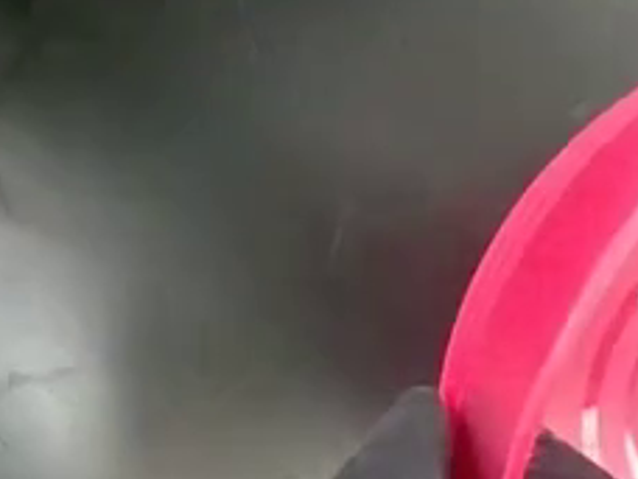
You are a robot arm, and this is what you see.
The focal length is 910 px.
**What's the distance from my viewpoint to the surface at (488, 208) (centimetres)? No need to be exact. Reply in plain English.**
The estimated depth of the surface at (488, 208) from the camera is 19 cm.

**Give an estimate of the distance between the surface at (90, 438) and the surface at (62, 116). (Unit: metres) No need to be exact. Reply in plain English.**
As the crow flies, the surface at (90, 438) to the surface at (62, 116) is 0.07 m.

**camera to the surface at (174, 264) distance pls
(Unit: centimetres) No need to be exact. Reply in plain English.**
The surface at (174, 264) appears at a camera distance of 19 cm.

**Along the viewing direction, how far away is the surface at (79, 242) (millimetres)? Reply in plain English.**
The surface at (79, 242) appears at a camera distance of 190 mm.

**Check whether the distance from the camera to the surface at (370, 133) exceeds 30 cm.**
nope

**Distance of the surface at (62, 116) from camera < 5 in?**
nope

